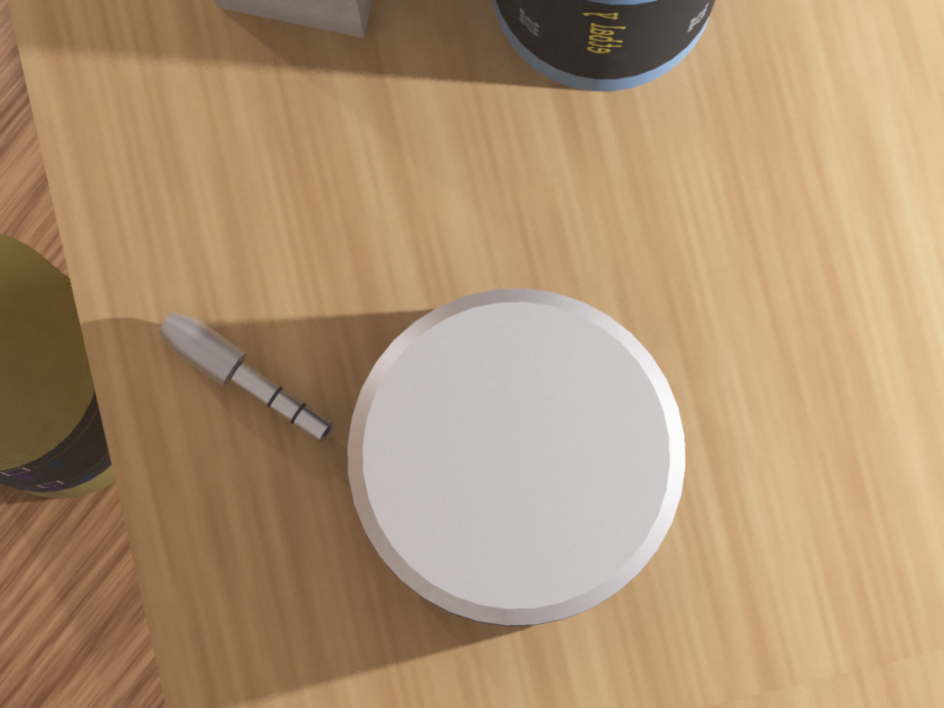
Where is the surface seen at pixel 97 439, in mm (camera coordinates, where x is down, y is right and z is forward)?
(30, -132, 879)

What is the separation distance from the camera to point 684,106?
0.671 metres

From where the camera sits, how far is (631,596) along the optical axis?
656mm

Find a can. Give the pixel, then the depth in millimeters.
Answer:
[515, 457], 625 millimeters

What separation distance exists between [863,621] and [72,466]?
0.337 metres

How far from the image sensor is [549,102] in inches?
26.41

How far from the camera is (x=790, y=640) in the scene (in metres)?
0.654

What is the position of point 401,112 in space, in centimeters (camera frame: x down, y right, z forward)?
(-6.5, -1.9, 67.1)

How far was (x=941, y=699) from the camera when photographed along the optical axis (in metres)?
0.652

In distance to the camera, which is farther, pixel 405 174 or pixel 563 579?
pixel 405 174

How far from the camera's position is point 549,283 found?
0.665 metres

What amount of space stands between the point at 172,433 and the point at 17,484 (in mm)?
248

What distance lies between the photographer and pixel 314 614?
0.655 metres

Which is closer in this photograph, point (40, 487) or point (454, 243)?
point (454, 243)

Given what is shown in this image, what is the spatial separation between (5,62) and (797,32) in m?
0.427

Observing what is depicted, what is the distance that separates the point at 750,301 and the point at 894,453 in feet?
0.180

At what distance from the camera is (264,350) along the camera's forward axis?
2.177 feet

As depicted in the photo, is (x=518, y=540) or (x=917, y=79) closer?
(x=518, y=540)
